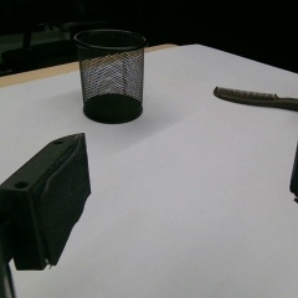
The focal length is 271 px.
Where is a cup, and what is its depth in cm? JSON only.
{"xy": [111, 75], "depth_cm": 31.9}
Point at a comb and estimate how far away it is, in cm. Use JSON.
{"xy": [270, 98], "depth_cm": 44.1}
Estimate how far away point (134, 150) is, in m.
0.312
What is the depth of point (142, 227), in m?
0.226
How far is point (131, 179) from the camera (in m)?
0.273
